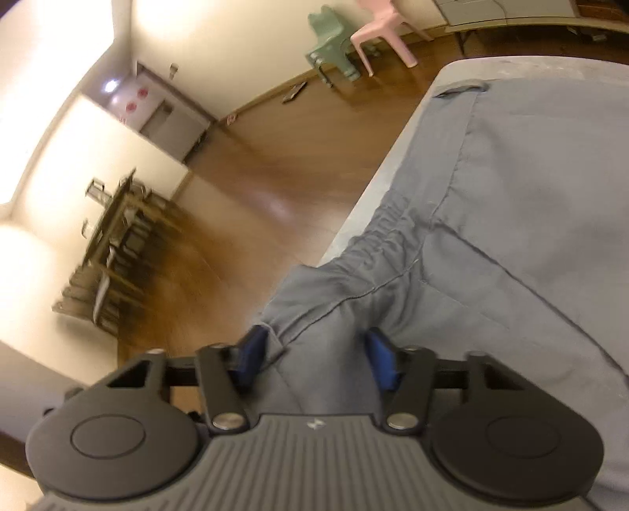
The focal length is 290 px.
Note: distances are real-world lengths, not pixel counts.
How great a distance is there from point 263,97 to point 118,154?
2.003m

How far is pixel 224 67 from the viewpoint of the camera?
2.775 metres

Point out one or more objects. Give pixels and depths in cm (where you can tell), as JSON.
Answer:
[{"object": "elastic waistband", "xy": [388, 224]}, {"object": "pink chair", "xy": [387, 31], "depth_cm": 127.9}, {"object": "trousers", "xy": [511, 196]}, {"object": "green chair", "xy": [330, 43], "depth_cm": 166.7}, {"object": "wooden floor", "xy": [274, 177]}]

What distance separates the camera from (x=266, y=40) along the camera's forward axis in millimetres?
2172

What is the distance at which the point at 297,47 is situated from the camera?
2.147 meters

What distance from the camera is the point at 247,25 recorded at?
2036 mm

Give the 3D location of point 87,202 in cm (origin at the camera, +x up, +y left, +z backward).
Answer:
(90.2, 286.5, -281.8)

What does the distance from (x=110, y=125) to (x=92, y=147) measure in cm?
36.4

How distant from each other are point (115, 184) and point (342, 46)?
10.209 ft

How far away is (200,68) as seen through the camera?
2.916 meters

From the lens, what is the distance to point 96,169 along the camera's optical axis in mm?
2804

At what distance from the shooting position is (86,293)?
104.72 inches

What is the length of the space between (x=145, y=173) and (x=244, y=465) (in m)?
4.145

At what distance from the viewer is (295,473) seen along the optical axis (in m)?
0.046

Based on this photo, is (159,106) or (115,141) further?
(159,106)

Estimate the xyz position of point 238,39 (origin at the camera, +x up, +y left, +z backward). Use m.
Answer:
(2.415, 0.799, -2.257)
